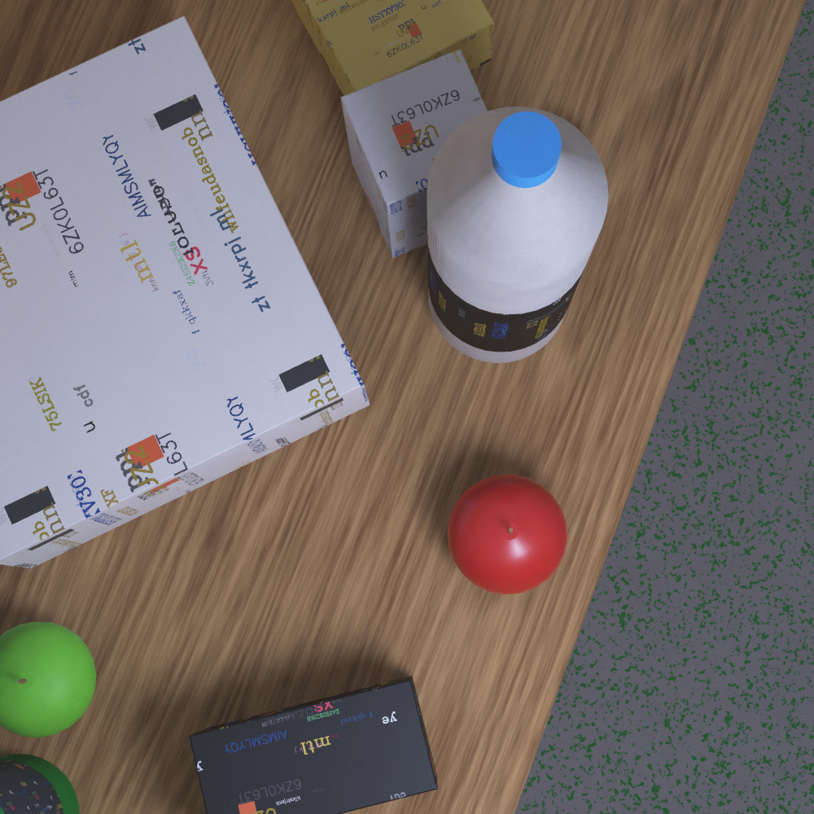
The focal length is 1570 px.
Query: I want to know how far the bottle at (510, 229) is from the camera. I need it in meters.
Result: 0.724 m
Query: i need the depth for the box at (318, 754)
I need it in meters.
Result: 0.884 m
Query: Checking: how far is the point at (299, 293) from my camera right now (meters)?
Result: 0.905 m
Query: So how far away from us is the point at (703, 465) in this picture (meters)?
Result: 1.717 m
